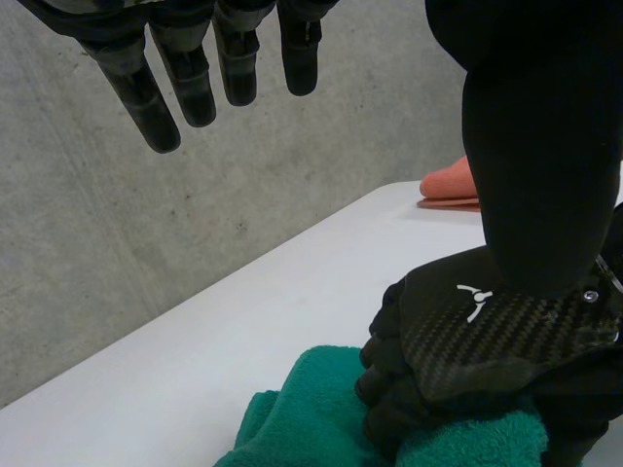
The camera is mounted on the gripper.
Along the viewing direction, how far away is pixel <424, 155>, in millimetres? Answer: approx. 1138 mm
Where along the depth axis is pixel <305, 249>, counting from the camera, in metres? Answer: approx. 0.730 m
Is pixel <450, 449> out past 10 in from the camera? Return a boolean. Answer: false
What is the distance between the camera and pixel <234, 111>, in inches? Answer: approx. 29.0 in
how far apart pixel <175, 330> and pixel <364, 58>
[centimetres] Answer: approx. 77.8 cm
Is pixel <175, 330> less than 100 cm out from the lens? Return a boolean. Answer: true
